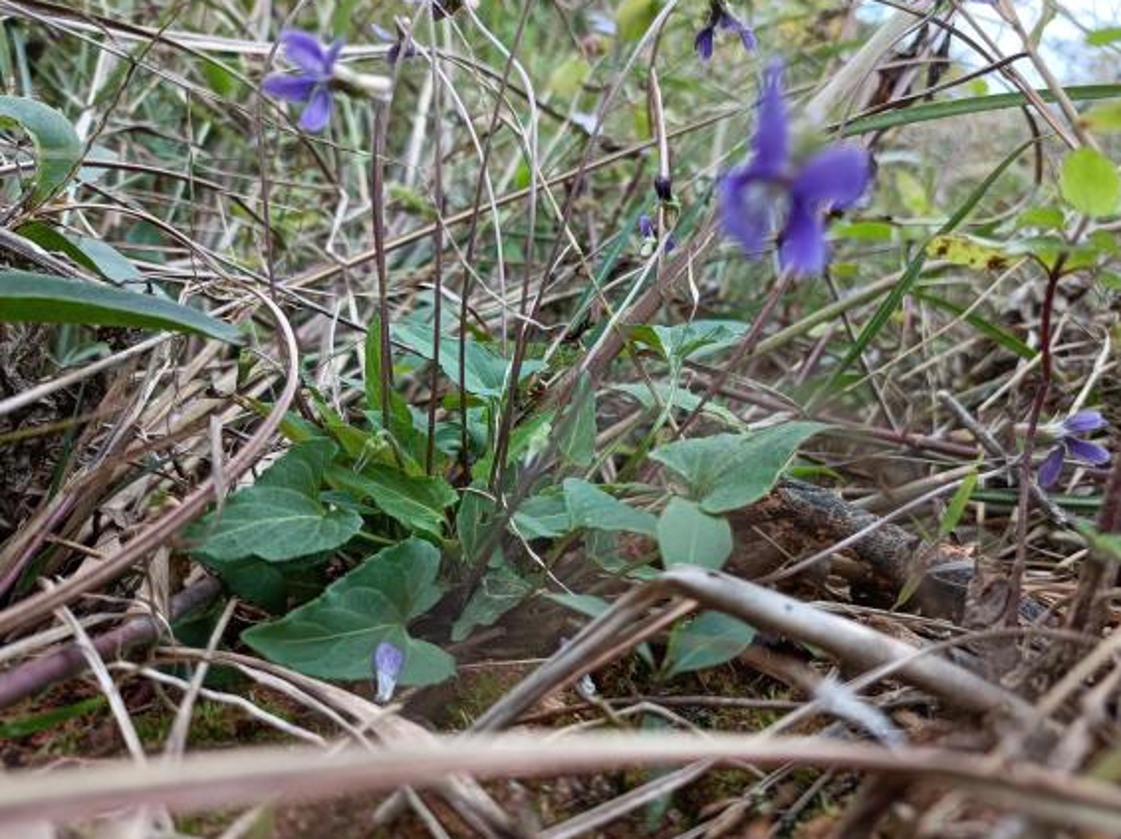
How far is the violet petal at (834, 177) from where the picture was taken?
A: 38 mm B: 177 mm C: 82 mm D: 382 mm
B
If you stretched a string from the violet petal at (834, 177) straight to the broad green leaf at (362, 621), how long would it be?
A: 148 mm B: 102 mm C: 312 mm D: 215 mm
B
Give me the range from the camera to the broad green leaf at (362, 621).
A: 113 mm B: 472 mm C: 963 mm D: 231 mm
D
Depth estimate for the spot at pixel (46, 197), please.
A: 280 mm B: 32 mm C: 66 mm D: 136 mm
A
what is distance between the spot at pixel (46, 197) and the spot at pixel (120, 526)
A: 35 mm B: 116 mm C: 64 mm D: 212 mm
C
